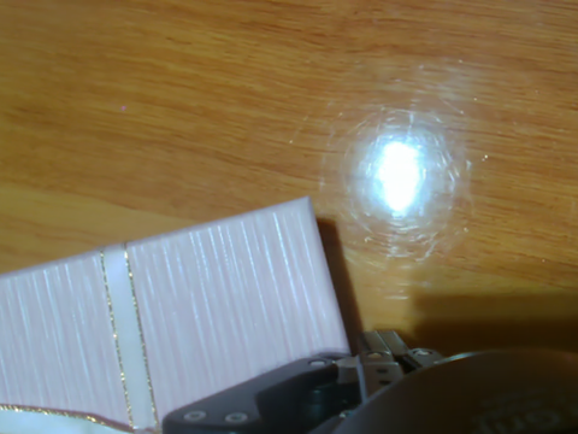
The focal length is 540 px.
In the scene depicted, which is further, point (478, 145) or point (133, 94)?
point (133, 94)

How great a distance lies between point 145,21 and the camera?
0.973 feet

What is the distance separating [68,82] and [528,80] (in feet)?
0.79

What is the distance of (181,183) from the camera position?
0.949 ft

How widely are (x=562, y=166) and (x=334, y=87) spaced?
113 mm

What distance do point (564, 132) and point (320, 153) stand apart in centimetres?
11.3

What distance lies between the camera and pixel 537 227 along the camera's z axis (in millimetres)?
253

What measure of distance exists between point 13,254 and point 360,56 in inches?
8.65

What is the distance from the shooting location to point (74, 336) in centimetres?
17.7

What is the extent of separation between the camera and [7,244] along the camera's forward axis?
30.9 cm

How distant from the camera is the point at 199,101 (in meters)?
0.29

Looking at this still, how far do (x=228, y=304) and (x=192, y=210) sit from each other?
11.8 centimetres

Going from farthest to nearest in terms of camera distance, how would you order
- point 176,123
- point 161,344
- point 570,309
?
point 176,123 > point 570,309 > point 161,344

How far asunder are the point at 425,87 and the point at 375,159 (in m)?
0.04

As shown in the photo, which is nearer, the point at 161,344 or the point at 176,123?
the point at 161,344

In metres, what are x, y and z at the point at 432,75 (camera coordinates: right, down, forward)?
(0.069, -0.068, 0.264)

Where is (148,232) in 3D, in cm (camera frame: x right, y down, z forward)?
(-7.5, 0.8, 29.2)

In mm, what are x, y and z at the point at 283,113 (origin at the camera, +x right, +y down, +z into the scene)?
(-3, -53, 279)

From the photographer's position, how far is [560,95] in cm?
25.2

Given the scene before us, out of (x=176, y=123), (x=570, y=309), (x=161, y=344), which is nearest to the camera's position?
(x=161, y=344)

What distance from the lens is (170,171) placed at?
0.29m

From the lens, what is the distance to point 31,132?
12.14 inches

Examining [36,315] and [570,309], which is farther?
[570,309]
